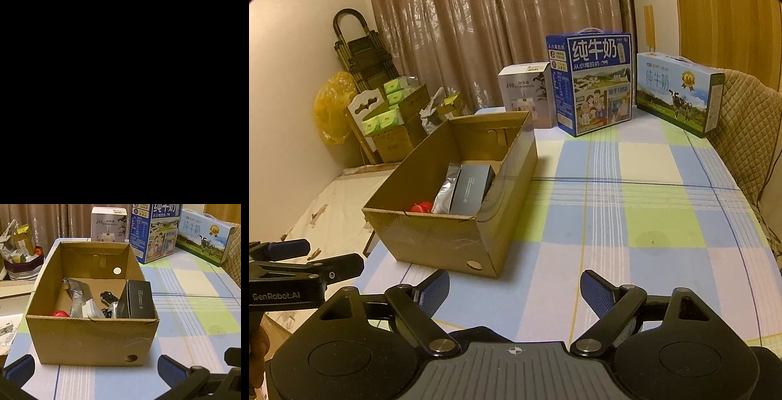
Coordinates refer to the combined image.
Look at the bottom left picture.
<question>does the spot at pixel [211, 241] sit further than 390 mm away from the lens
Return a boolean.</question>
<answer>True</answer>
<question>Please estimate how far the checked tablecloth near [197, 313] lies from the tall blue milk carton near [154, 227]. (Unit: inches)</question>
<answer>About 13.5 in.</answer>
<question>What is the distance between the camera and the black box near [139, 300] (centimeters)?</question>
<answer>About 31.4 cm.</answer>
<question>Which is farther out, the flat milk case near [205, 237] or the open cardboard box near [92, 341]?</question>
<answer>The flat milk case.</answer>
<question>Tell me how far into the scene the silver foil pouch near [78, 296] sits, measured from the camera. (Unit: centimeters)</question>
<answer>About 43.2 cm.</answer>
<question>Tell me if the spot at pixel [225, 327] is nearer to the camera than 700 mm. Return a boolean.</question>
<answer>True</answer>
